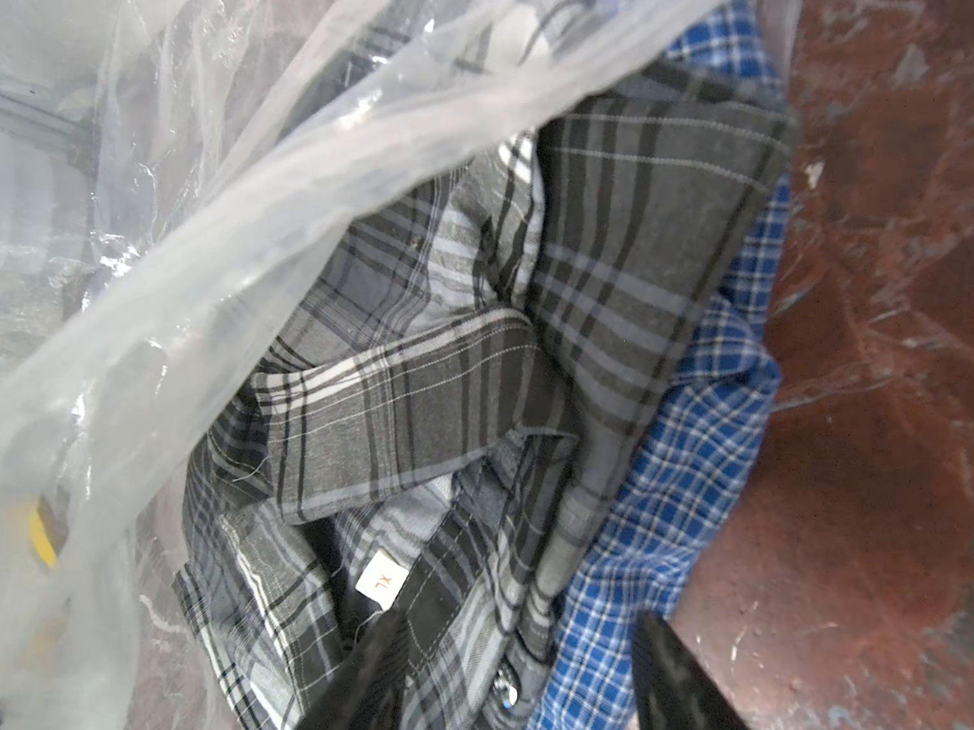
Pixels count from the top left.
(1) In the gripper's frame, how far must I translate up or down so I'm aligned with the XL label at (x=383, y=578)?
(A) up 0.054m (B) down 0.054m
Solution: (B)
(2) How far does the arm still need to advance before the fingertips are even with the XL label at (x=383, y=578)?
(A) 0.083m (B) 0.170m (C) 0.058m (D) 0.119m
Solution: (C)
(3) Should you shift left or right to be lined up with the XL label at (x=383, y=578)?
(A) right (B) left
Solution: (B)
